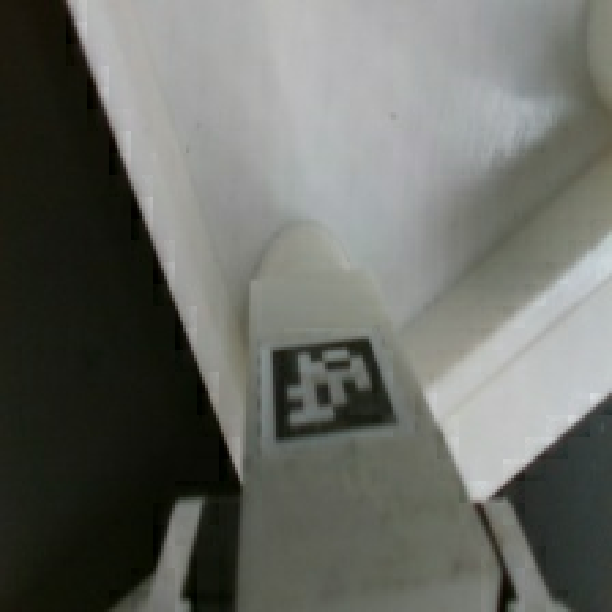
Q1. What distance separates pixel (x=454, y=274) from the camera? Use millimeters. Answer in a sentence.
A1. The camera sees pixel (x=454, y=274) at a depth of 143mm.

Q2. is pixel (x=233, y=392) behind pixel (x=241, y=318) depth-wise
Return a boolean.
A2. false

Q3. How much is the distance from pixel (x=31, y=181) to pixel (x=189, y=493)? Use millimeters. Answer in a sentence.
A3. From pixel (x=31, y=181) to pixel (x=189, y=493) it is 72mm.

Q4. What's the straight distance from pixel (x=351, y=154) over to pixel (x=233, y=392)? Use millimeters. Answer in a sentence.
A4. Pixel (x=351, y=154) and pixel (x=233, y=392) sit about 54mm from each other.

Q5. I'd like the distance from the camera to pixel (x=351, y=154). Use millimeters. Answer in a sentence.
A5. Pixel (x=351, y=154) sits 132mm from the camera.

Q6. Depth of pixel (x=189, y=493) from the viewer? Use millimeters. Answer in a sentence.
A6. The z-distance from the camera to pixel (x=189, y=493) is 147mm.

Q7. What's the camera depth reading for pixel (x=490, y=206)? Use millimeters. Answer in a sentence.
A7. The z-distance from the camera to pixel (x=490, y=206) is 140mm.

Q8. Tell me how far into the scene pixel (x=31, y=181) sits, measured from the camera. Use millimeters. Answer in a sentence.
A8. The distance from the camera to pixel (x=31, y=181) is 123mm.

